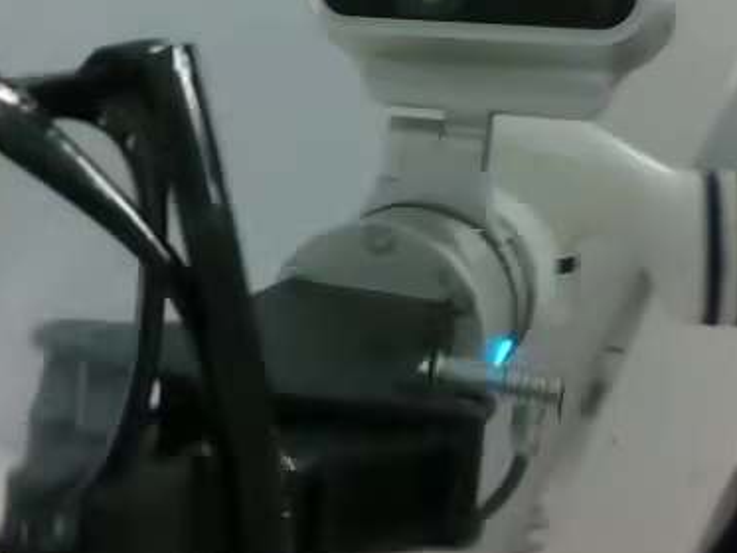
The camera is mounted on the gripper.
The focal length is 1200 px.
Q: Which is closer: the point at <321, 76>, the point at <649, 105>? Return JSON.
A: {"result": "point at <321, 76>"}
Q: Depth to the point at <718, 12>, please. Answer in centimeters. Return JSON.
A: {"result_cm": 175}
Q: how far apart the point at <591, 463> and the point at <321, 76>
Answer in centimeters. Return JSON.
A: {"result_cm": 121}
